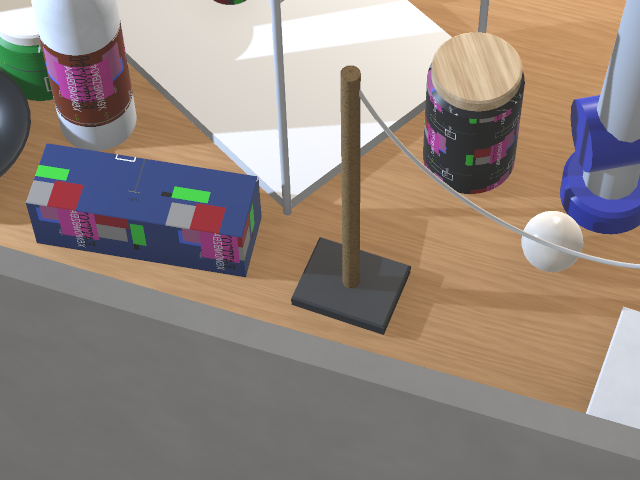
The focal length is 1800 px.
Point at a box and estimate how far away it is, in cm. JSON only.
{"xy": [145, 209], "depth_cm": 164.6}
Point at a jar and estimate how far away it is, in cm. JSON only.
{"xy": [473, 112], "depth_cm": 162.4}
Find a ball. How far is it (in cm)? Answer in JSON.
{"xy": [556, 233], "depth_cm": 164.1}
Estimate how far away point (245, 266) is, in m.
1.673
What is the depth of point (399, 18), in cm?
183.2
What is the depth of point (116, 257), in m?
1.701
